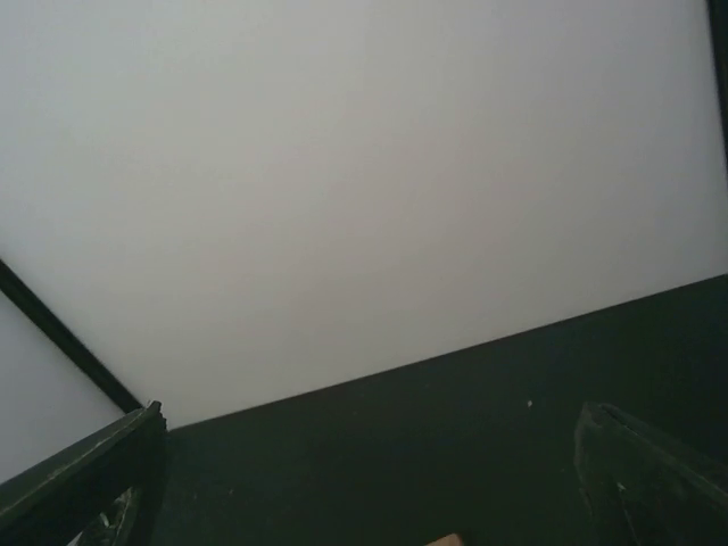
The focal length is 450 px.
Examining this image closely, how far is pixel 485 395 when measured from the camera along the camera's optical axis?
2.199ft

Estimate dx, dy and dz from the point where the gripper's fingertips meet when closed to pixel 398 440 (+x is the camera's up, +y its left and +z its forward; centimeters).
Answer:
(-22.0, -5.7, 58.2)

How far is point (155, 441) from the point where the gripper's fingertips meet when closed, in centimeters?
4.4

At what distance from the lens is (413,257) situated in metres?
0.727

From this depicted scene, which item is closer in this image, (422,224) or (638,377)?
(638,377)

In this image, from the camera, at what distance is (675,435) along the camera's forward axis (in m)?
0.493

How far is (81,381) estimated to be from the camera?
94.8cm

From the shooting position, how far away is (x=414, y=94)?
1.969 feet

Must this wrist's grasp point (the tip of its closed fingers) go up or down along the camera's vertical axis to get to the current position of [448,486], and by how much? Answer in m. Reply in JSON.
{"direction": "down", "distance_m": 0.241}

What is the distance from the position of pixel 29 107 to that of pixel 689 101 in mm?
944

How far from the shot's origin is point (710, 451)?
464 mm

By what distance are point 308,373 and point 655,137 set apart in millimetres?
694

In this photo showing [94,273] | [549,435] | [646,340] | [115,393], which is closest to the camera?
[549,435]

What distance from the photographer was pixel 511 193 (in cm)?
65.1

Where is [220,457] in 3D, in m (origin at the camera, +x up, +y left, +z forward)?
(-0.354, 0.268, 0.853)

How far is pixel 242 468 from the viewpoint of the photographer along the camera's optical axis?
2.614ft

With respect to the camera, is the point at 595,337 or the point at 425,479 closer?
the point at 425,479

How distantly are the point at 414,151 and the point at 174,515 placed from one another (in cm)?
73.8

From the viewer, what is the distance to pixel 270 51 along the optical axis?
598mm

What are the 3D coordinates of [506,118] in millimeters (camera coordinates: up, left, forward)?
(211, -199, 600)

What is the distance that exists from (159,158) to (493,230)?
53.4 cm

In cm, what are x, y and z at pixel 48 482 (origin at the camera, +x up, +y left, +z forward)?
(-2.9, 4.4, 6.2)

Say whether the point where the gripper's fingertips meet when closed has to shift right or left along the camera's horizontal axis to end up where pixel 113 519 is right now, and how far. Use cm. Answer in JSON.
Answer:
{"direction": "left", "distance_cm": 4.8}

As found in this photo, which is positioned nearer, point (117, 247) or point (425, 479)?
point (425, 479)

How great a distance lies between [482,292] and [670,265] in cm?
28.1

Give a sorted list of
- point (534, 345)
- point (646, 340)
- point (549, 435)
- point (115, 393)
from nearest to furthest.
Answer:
point (549, 435)
point (646, 340)
point (534, 345)
point (115, 393)

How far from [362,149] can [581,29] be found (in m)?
0.312
